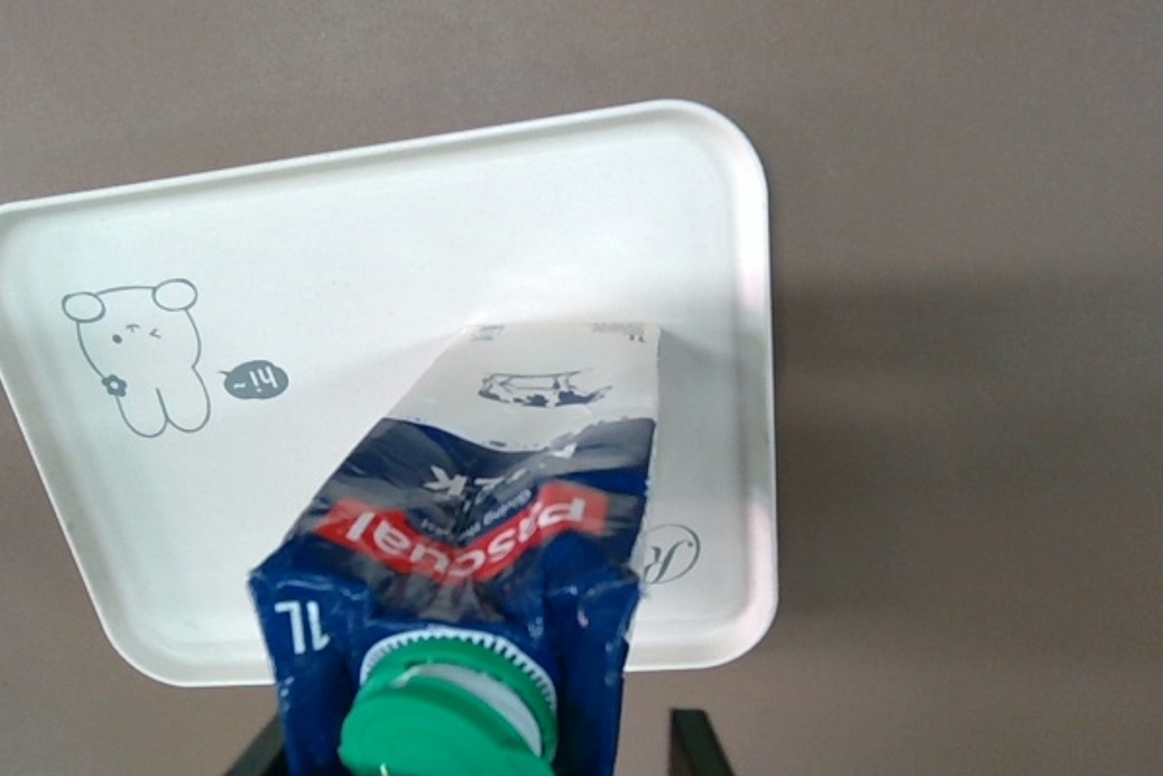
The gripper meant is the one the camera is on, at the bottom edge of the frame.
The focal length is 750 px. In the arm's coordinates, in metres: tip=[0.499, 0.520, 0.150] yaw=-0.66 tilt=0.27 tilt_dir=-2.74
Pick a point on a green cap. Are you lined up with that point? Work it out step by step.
Green cap: pixel (451, 724)
Spot straight below the gripper: (567, 485)
Gap right in the picture ≈ 0.003 m
Gap up in the picture ≈ 0.043 m (measured in the arm's xy plane; from this camera angle, the point appears below the landing spot)
Picture right, in the arm's axes = (cos(yaw), sin(yaw)) = (cos(-0.66), sin(-0.66)) = (0.790, -0.613)
Picture up, in the arm's axes = (-sin(yaw), cos(yaw)) = (0.613, 0.790)
Move = gap right * picture right + gap up * picture up = 0.003 * (0.790, -0.613) + 0.043 * (0.613, 0.790) = (0.029, 0.032) m
Goal = tip + move = (0.499, 0.520) + (0.029, 0.032) = (0.528, 0.552) m
Length of the move = sqrt(0.029^2 + 0.032^2) = 0.043 m
Lined up (within 0.02 m)? 0.043 >= 0.02, so no
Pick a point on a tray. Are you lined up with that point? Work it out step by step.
Tray: pixel (279, 298)
Spot straight below the gripper: (567, 485)
Gap right in the picture ≈ -0.113 m
Gap up in the picture ≈ 0.076 m
Picture right, in the arm's axes = (cos(yaw), sin(yaw)) = (cos(-0.66), sin(-0.66)) = (0.790, -0.613)
Picture up, in the arm's axes = (-sin(yaw), cos(yaw)) = (0.613, 0.790)
Move = gap right * picture right + gap up * picture up = -0.113 * (0.790, -0.613) + 0.076 * (0.613, 0.790) = (-0.043, 0.129) m
Goal = tip + move = (0.499, 0.520) + (-0.043, 0.129) = (0.456, 0.649) m
Length of the move = sqrt((-0.043)^2 + 0.129^2) = 0.136 m
Lined up (within 0.02 m)? 0.136 >= 0.02, so no
